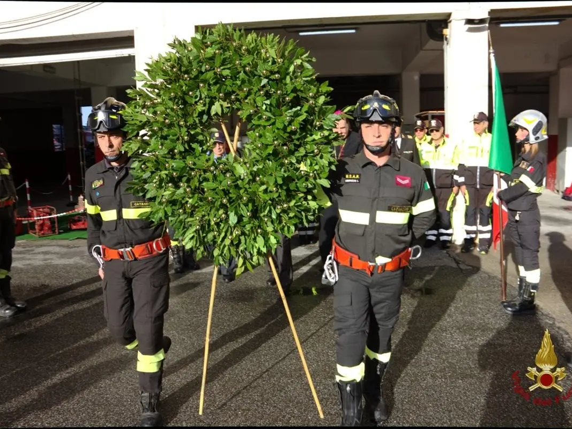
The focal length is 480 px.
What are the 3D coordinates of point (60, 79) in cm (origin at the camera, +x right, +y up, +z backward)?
(-812, 488, -1745)

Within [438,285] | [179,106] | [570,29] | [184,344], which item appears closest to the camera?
[179,106]

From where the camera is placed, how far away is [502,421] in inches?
133

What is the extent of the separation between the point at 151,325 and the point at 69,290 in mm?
3873

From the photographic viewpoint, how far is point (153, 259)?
3672 millimetres

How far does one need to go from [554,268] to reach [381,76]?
12561mm

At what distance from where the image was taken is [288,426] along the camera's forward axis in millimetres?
3402

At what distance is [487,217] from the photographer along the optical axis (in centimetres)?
842

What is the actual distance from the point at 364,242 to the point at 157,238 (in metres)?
1.58

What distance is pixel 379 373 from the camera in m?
3.52

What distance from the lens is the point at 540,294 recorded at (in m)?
6.08

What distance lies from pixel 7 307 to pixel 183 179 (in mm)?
4007

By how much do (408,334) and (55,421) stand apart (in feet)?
10.7

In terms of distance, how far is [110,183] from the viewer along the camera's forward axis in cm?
370

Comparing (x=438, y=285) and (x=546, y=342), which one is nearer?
(x=546, y=342)

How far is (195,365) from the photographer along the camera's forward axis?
436 centimetres

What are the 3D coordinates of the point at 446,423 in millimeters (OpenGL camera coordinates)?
(1122, -1457, -3373)

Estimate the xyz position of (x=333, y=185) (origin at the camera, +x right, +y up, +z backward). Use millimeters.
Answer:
(341, 211, -3499)

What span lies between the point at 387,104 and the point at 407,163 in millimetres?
472

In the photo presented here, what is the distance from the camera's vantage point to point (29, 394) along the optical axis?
3.94 meters

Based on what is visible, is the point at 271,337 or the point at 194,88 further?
the point at 271,337

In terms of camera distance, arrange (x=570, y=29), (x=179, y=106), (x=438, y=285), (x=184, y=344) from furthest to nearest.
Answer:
(x=570, y=29) > (x=438, y=285) > (x=184, y=344) > (x=179, y=106)

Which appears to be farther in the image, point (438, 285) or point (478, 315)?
point (438, 285)
